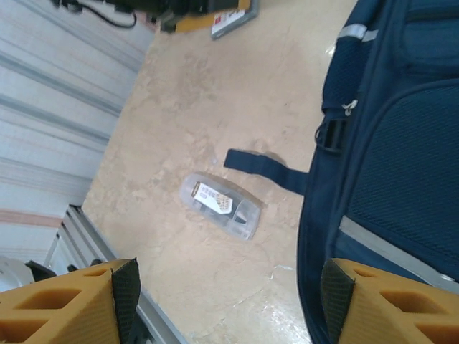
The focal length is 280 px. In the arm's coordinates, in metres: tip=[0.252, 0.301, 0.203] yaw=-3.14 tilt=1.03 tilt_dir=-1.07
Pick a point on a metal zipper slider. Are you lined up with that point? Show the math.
Metal zipper slider: at (353, 104)
Going straight down, the gripper lands at: (375, 279)
Gap right in the image ≈ 0.021 m, after correcting for the viewing angle (in raw pixels, the point is left of the landing spot)
Gap up in the image ≈ 0.124 m
Image right, in the arm's axes = (cos(yaw), sin(yaw)) = (cos(-3.14), sin(-3.14)) = (-1.000, -0.002)
Image up, in the arm's axes = (-sin(yaw), cos(yaw)) = (0.002, -1.000)
Move = gap right × image right + gap up × image up = 0.021 × (-1.000, -0.002) + 0.124 × (0.002, -1.000) = (-0.021, -0.124) m
Goal = tip + move = (0.252, 0.301) + (-0.021, -0.124) = (0.231, 0.177) m
Distance to move = √((-0.021)² + (-0.124)²) = 0.126 m
Lined up (within 0.02 m)? 0.126 ≥ 0.02, so no
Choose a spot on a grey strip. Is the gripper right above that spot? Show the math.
Grey strip: at (361, 234)
Going straight down, the gripper lands at: (375, 279)
Gap right in the image ≈ 0.016 m, after correcting for the viewing angle (in raw pixels, the point is left of the landing spot)
Gap up in the image ≈ 0.024 m
Image right, in the arm's axes = (cos(yaw), sin(yaw)) = (cos(-3.14), sin(-3.14)) = (-1.000, -0.002)
Image up, in the arm's axes = (-sin(yaw), cos(yaw)) = (0.002, -1.000)
Move = gap right × image right + gap up × image up = 0.016 × (-1.000, -0.002) + 0.024 × (0.002, -1.000) = (-0.016, -0.024) m
Goal = tip + move = (0.252, 0.301) + (-0.016, -0.024) = (0.236, 0.277) m
Distance to move = √((-0.016)² + (-0.024)²) = 0.029 m
Lined up (within 0.02 m)? 0.029 ≥ 0.02, so no
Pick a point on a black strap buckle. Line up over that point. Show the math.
Black strap buckle: at (330, 132)
Going straight down, the gripper lands at: (375, 279)
Gap right in the image ≈ -0.006 m
Gap up in the image ≈ 0.119 m
Image right, in the arm's axes = (cos(yaw), sin(yaw)) = (cos(-3.14), sin(-3.14)) = (-1.000, -0.002)
Image up, in the arm's axes = (-sin(yaw), cos(yaw)) = (0.002, -1.000)
Move = gap right × image right + gap up × image up = -0.006 × (-1.000, -0.002) + 0.119 × (0.002, -1.000) = (0.006, -0.119) m
Goal = tip + move = (0.252, 0.301) + (0.006, -0.119) = (0.258, 0.182) m
Distance to move = √(0.006² + (-0.119)²) = 0.119 m
Lined up to begin with (within 0.02 m)? 0.119 ≥ 0.02, so no
